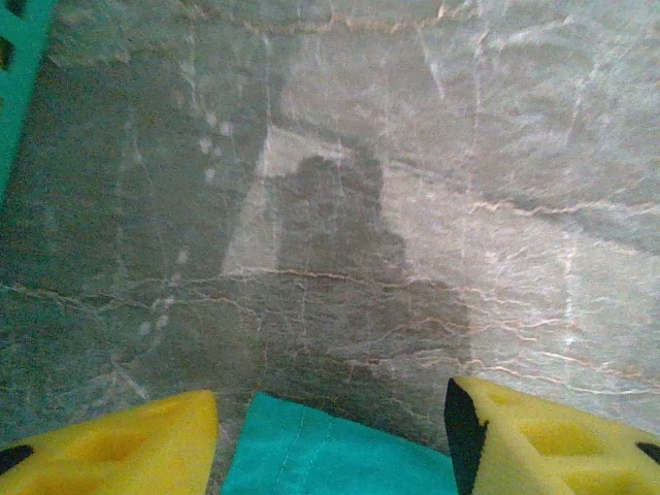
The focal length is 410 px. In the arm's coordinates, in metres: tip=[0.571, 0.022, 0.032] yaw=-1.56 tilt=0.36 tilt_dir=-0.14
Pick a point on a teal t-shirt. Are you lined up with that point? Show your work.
Teal t-shirt: at (330, 464)
Where the gripper would land: (327, 376)
Error right in the picture ~ 0.001 m
Error up in the picture ~ -0.024 m
Picture right, in the arm's axes = (cos(yaw), sin(yaw)) = (cos(-1.56), sin(-1.56)) = (0.011, -1.000)
Picture up, in the arm's axes = (-sin(yaw), cos(yaw)) = (1.000, 0.011)
Move = error right * picture right + error up * picture up = 0.001 * (0.011, -1.000) + (-0.024) * (1.000, 0.011) = (-0.024, -0.001) m
New position = tip + move = (0.571, 0.022) + (-0.024, -0.001) = (0.547, 0.021) m
Distance to move = sqrt((-0.024)**2 + (-0.001)**2) = 0.024 m
Lined up (within 0.02 m)? 0.024 >= 0.02, so no
